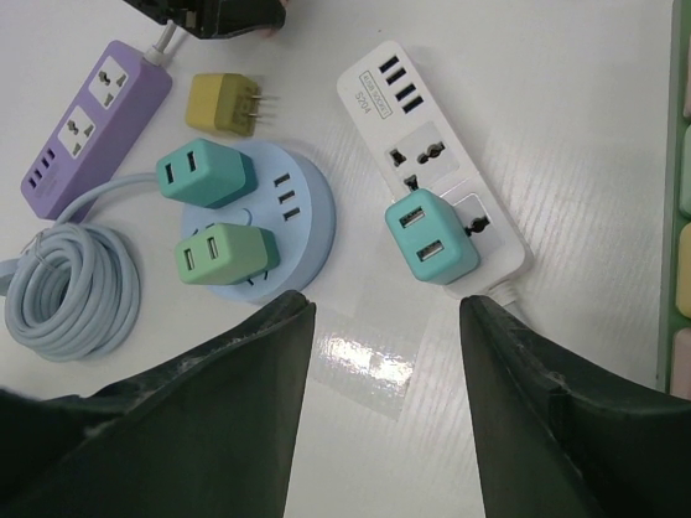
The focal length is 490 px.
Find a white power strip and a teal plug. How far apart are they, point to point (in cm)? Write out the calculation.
White power strip: at (414, 145), depth ≈ 27.7 cm
Teal plug: at (430, 236), depth ≈ 22.1 cm
Difference across the image ≈ 5.2 cm
Depth difference = 27.7 - 22.1 = 5.6 cm
Distance = √(difference across the image² + depth difference²) = √(5.2² + 5.6²) = 7.6 cm
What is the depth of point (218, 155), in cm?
28.8
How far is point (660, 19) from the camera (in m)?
0.263
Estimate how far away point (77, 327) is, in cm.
35.8
